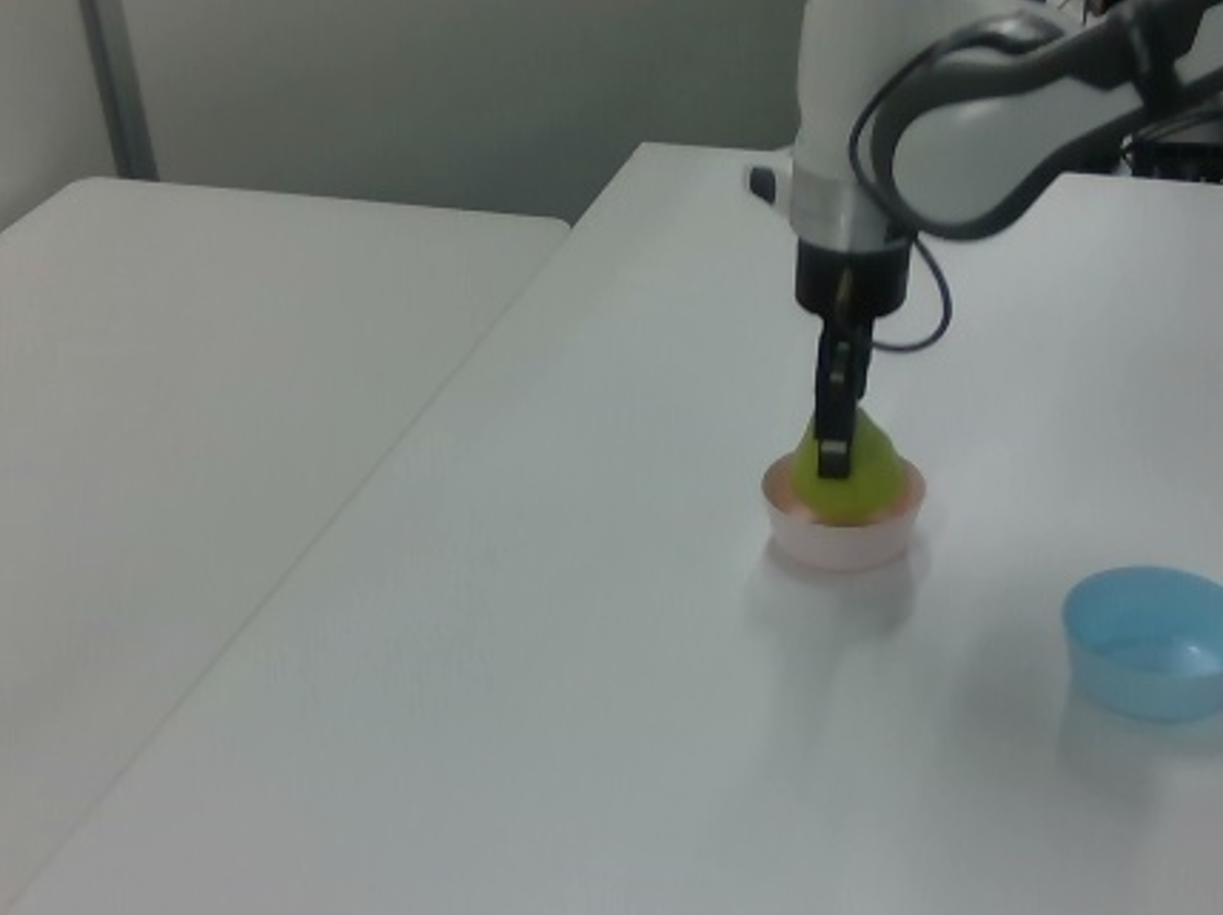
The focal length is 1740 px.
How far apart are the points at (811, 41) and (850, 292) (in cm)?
16.3
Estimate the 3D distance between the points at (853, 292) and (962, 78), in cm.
20.6
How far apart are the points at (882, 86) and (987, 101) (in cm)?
11.7
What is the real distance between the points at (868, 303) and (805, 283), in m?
0.044
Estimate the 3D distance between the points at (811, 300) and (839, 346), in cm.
3.6
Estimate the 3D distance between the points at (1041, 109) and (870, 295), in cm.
22.1
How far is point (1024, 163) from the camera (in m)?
0.940
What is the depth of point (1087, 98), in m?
0.913
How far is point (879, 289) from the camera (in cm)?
112.8
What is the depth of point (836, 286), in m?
1.129
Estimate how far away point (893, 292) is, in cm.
113.6
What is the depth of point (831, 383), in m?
1.138
